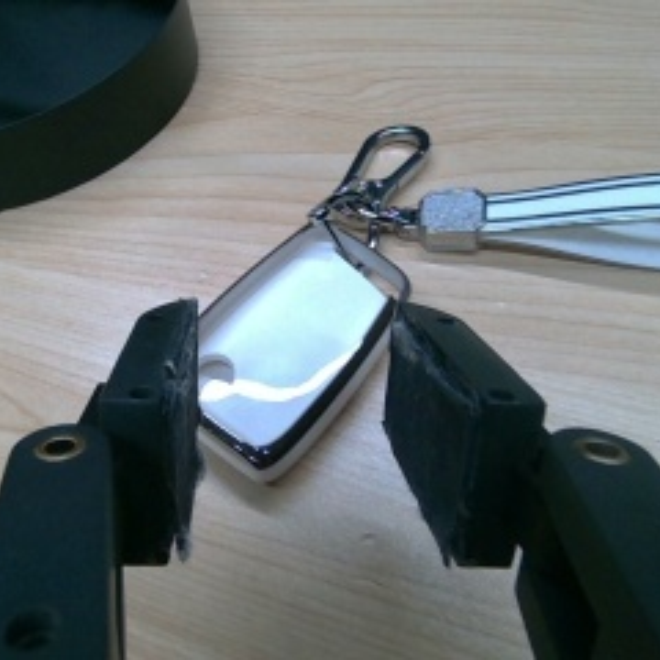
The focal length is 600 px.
Q: how far away is the silver key fob at (292,328) from the camera in this shot
Round it.
A: 0.15 m
Q: Please work out how wide the silver key fob at (292,328) is. Round it.
A: 0.04 m
